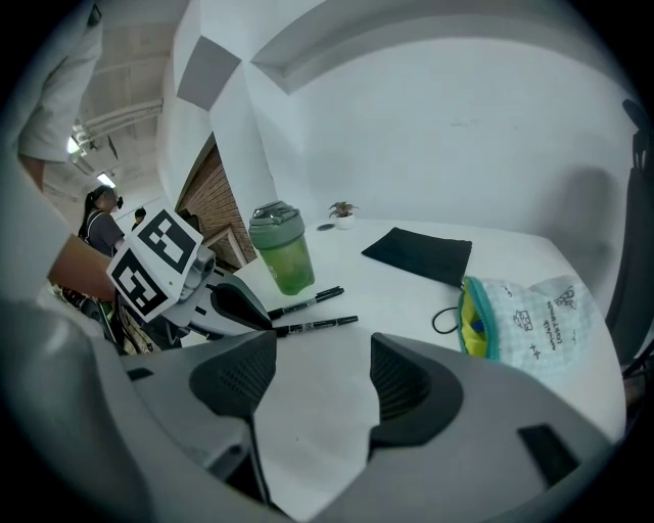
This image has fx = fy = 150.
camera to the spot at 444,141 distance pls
Approx. 31.7 centimetres.

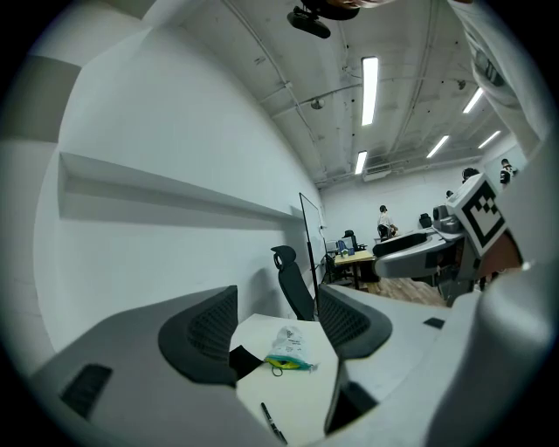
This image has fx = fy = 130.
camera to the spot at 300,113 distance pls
Approx. 165.3 centimetres.

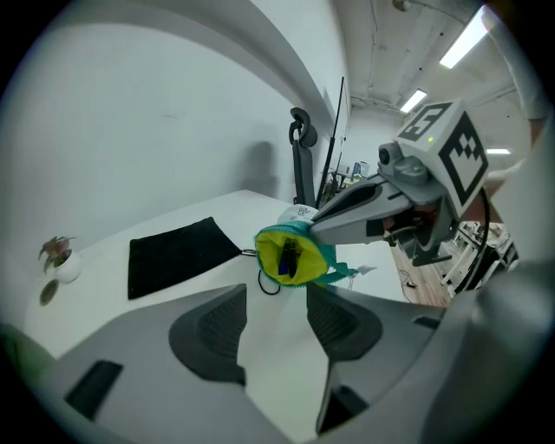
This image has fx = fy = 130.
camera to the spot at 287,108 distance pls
Approx. 75.7 centimetres.

